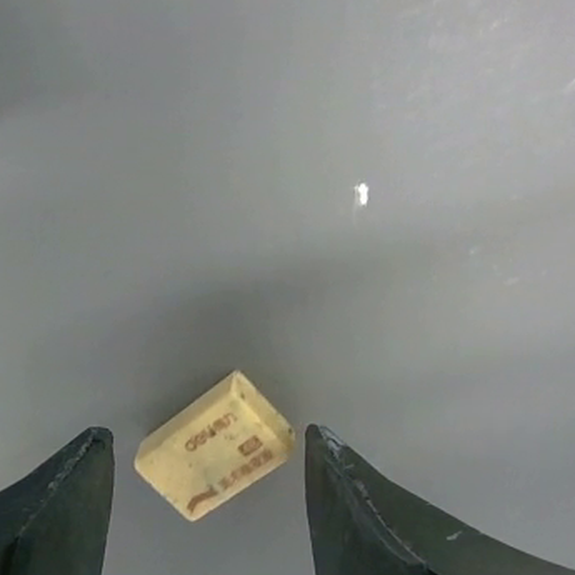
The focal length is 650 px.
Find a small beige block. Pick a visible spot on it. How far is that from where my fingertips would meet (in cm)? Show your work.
Where the fingertips would meet: pixel (206, 445), depth: about 14.9 cm
Small beige block: pixel (215, 445), depth: about 15.0 cm
Ahead = object depth - fingertip depth = 15.0 - 14.9 = 0.1 cm
Right of the fingertips: about 0.2 cm
Down from the fingertips: about 0.0 cm
Distance = sqrt(ahead^2 + right^2 + down^2) = sqrt(0.1^2 + 0.2^2 + 0.0^2) = 0.2 cm
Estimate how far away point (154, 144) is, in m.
0.135
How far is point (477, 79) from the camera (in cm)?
12.2
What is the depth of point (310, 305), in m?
0.146
